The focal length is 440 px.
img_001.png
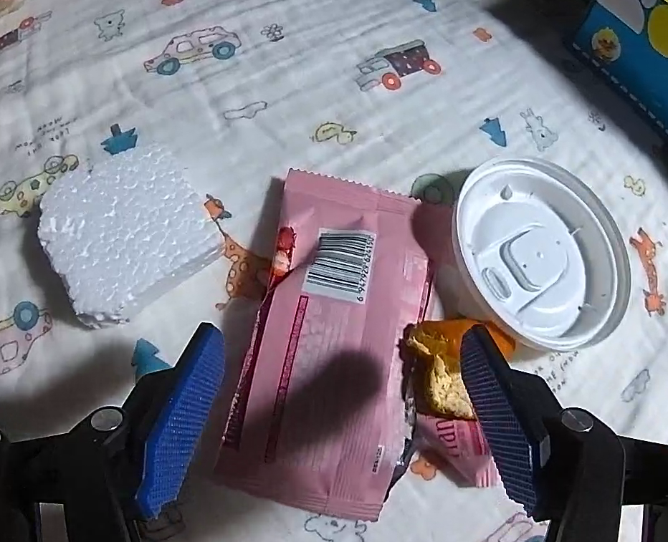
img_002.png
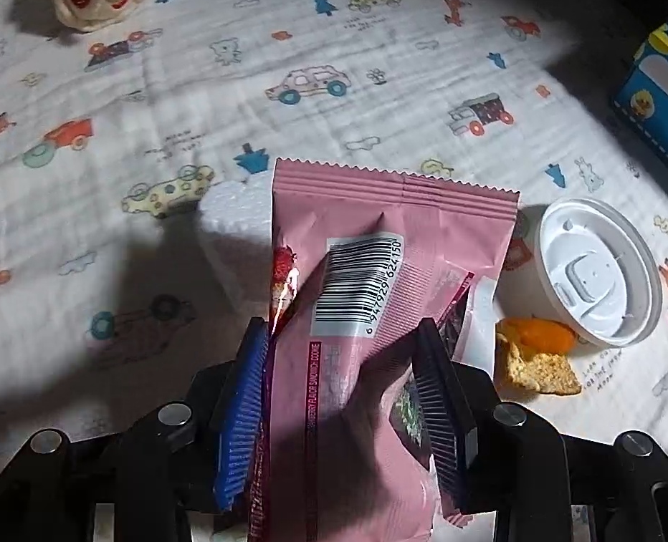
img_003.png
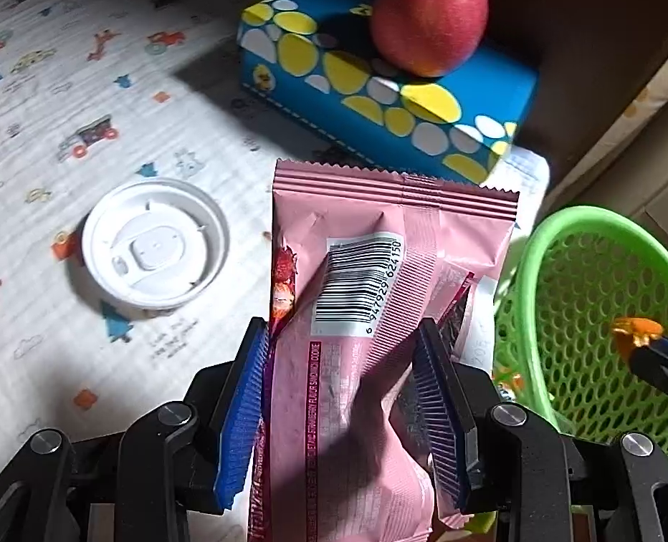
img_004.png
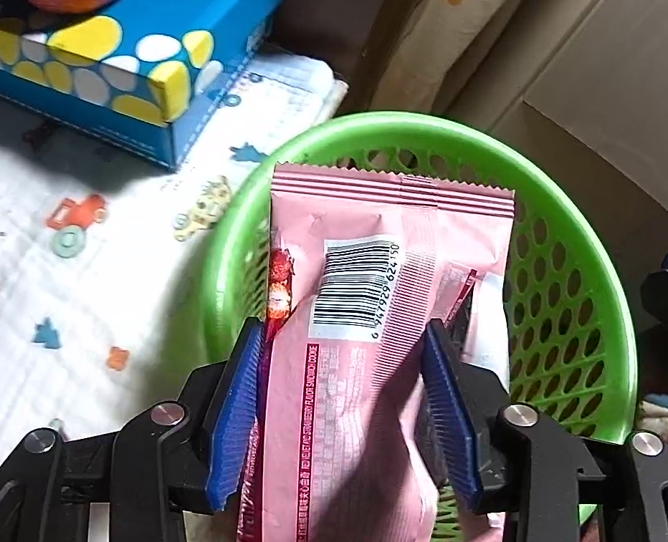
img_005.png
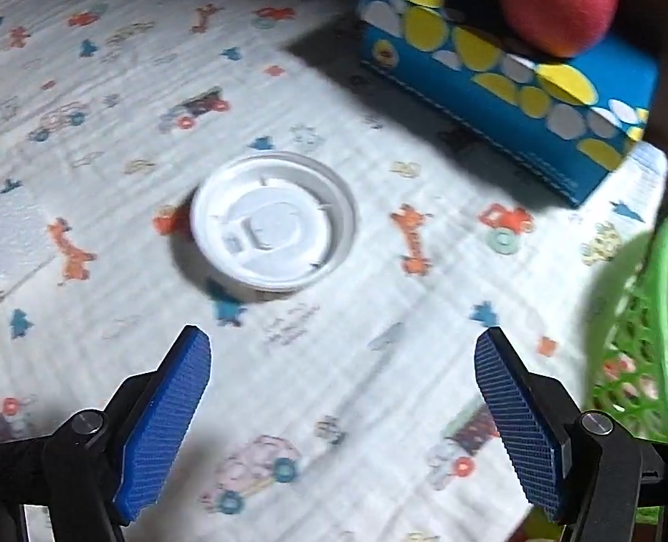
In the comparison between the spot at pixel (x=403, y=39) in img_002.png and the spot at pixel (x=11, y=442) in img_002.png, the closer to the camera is the spot at pixel (x=11, y=442) in img_002.png.
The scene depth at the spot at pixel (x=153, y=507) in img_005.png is 7.3 inches.
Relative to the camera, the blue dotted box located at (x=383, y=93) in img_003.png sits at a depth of 11.1 inches.
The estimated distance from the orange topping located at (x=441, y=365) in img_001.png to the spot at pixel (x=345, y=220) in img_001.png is 2.6 inches.
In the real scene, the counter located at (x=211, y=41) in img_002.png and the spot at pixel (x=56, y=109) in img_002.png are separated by 4.5 inches, point to point.
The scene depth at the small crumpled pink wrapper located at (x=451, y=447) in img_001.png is 5.8 inches.
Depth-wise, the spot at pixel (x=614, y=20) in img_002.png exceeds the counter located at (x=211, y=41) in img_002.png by 4.7 inches.
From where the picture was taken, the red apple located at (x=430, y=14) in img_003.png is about 9.4 inches away.
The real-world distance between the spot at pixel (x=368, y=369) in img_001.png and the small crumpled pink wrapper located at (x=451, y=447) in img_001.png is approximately 1.7 inches.
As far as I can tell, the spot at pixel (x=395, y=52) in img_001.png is 8.9 inches from the camera.
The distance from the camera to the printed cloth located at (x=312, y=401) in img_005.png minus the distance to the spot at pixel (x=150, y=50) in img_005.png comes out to -4.1 inches.
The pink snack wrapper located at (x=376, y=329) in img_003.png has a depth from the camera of 4.5 inches.
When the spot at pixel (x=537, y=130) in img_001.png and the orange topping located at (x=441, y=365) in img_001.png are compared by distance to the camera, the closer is the orange topping located at (x=441, y=365) in img_001.png.
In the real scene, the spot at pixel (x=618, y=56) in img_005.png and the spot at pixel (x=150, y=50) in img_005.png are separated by 15.4 inches, point to point.
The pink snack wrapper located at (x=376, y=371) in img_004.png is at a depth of 4.5 inches.
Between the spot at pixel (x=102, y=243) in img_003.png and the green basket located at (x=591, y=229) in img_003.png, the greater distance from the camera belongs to the green basket located at (x=591, y=229) in img_003.png.
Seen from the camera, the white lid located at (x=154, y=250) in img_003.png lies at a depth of 10.5 inches.
